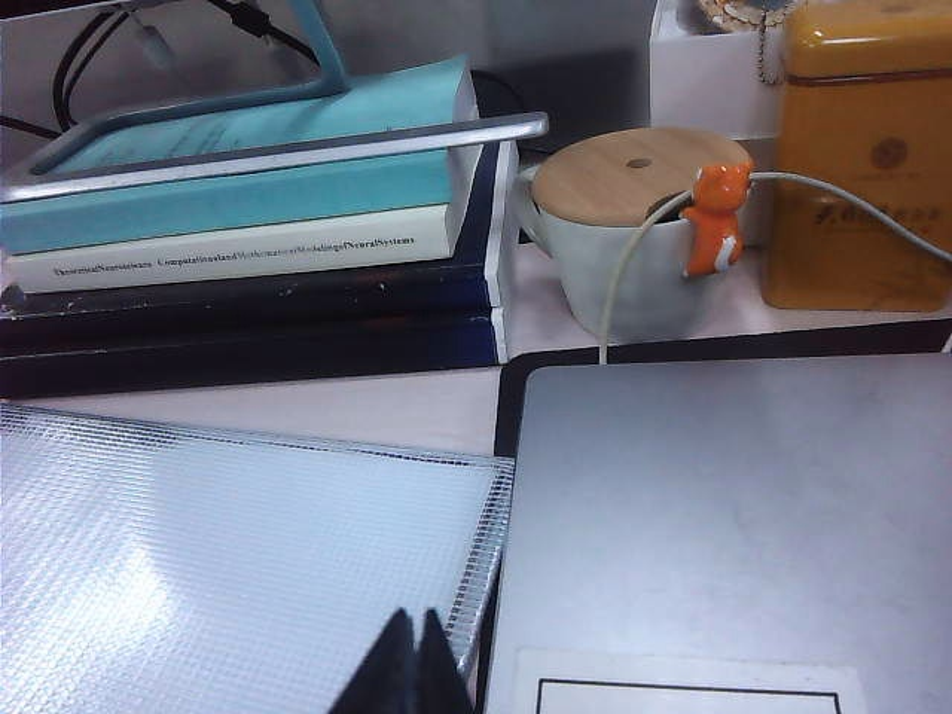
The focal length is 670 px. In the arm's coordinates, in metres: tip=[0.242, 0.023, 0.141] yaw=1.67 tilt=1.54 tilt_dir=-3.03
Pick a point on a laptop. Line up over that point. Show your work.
Laptop: pixel (729, 507)
Going straight down, the gripper lands: below the image
Offset right in the image ~ 0.075 m
Offset up in the image ~ 0.107 m
Image right, in the arm's axes = (cos(yaw), sin(yaw)) = (cos(1.67), sin(1.67)) = (-0.099, 0.995)
Image up, in the arm's axes = (-sin(yaw), cos(yaw)) = (-0.995, -0.099)
Move = offset right * image right + offset up * image up = 0.075 * (-0.099, 0.995) + 0.107 * (-0.995, -0.099) = (-0.114, 0.064) m
Goal = tip + move = (0.242, 0.023) + (-0.114, 0.064) = (0.128, 0.087) m
Distance to move = sqrt((-0.114)**2 + 0.064**2) = 0.131 m
Lined up to begin with (within 0.02 m)? 0.131 >= 0.02, so no
